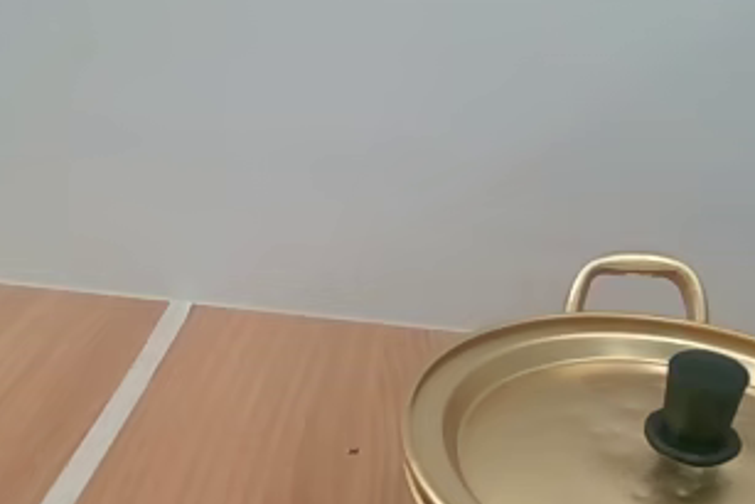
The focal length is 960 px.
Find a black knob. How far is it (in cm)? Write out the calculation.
Position in the image: (692, 431)
Opposite edges: (683, 463), (719, 355)
Size in pixels = sqrt((719 - 683)**2 + (463 - 355)**2) = 114 px
Real size ~ 3.2 cm
Depth = focal length * real size / size in pixels = 960 * 3.2 / 114 = 26.9 cm
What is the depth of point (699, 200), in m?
0.45
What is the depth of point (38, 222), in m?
0.49
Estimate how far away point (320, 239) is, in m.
0.48
